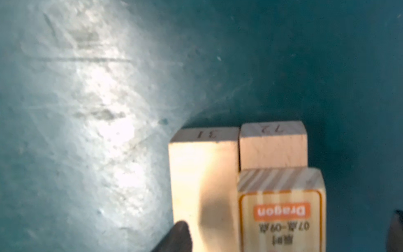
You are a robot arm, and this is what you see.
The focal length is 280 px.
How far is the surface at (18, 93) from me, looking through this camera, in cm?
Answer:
That's 13.1 centimetres.
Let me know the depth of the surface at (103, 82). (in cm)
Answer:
Estimated at 12.2 centimetres.
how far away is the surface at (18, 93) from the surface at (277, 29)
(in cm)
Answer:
It comes to 10.4 centimetres.
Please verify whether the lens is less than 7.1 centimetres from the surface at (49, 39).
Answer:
No.
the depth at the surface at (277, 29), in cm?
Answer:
It's roughly 10.0 centimetres from the lens.
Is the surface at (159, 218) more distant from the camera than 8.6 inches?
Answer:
No.
